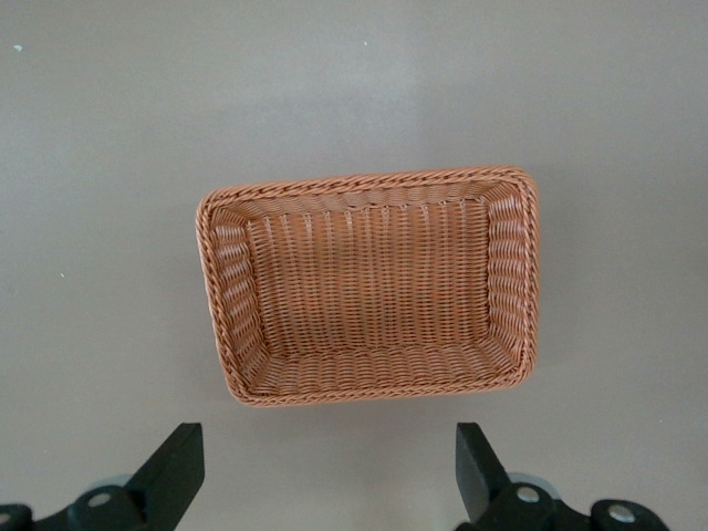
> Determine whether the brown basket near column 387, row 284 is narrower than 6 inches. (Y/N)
N
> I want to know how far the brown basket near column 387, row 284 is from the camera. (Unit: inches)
It's about 19.8 inches away.
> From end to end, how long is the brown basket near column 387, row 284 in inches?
I make the brown basket near column 387, row 284 about 13.3 inches.
